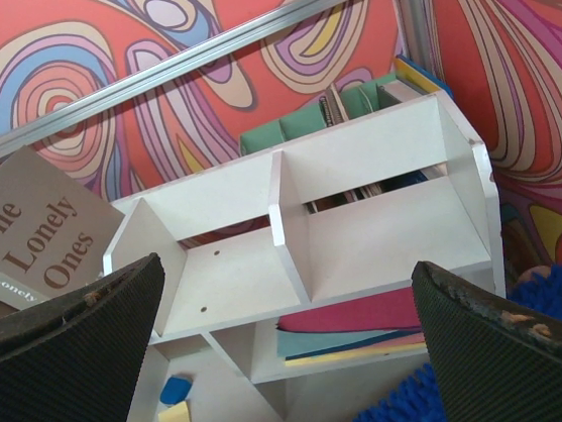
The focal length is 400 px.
Give me the range from the camera to the point at (343, 221). I need it in centimetres.
49.3 cm
Give me the range from the camera to the point at (445, 186). I need it in centimetres.
47.1 cm
Give me the range from the camera to the point at (284, 354). I need it in centimetres.
51.4 cm
Give me the range from the camera to the point at (115, 184). I need it in centimetres.
81.8 cm
Give me the range from the camera to the point at (430, 14). I need it in centimetres.
62.2 cm
Give me the range from the camera to the point at (115, 166). I need it in centimetres.
79.7 cm
